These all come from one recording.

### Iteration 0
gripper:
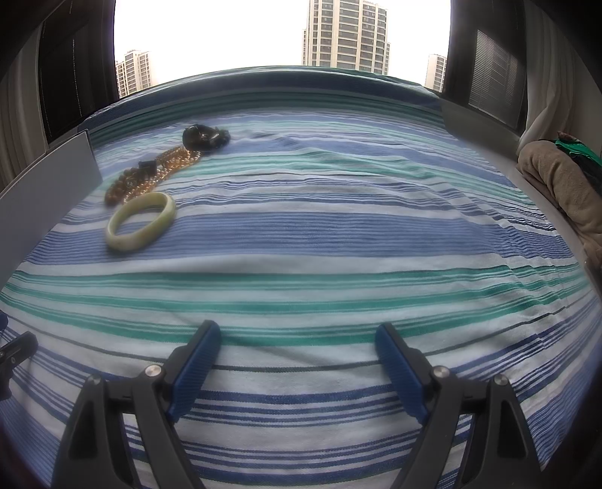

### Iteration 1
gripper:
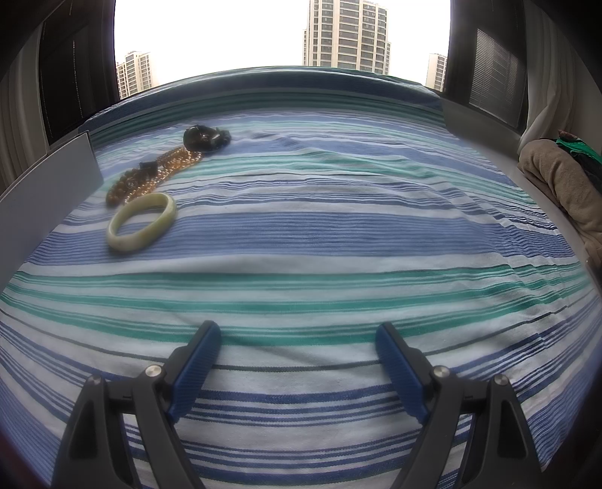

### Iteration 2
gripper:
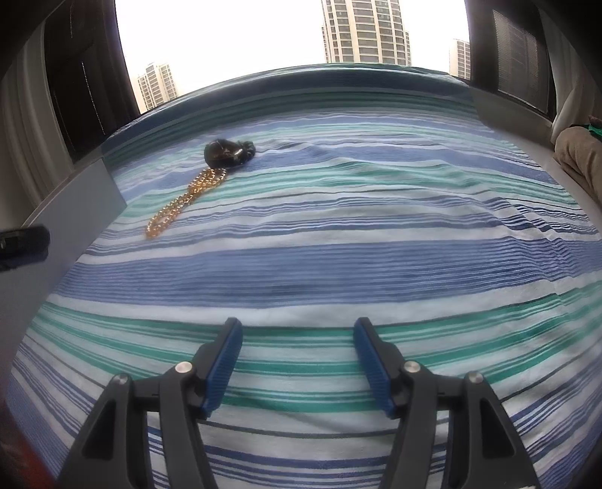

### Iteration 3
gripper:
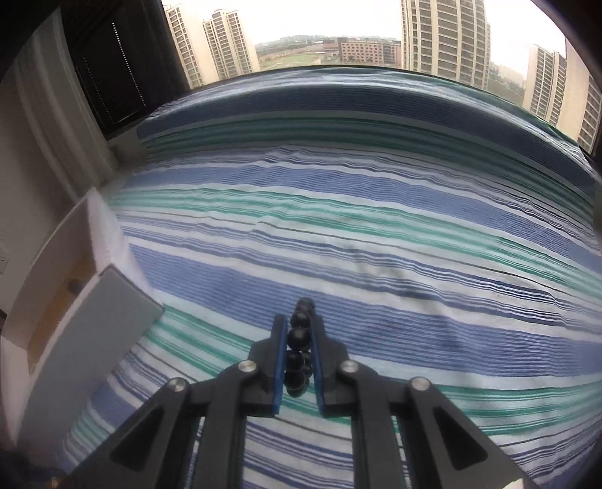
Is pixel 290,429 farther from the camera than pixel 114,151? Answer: No
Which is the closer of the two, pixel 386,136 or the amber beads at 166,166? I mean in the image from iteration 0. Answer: The amber beads at 166,166
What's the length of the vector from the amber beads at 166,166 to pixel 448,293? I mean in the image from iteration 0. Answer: ~0.363m
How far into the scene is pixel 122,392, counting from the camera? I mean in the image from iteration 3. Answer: ~0.192m
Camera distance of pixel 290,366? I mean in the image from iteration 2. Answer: ~0.120m
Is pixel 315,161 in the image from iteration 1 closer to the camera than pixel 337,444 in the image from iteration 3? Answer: No
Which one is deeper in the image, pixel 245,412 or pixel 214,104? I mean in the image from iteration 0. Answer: Pixel 214,104
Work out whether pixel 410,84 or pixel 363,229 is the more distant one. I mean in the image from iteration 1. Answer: Pixel 410,84
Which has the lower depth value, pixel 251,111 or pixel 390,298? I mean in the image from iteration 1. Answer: Pixel 390,298
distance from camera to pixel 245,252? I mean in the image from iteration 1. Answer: ~0.167m
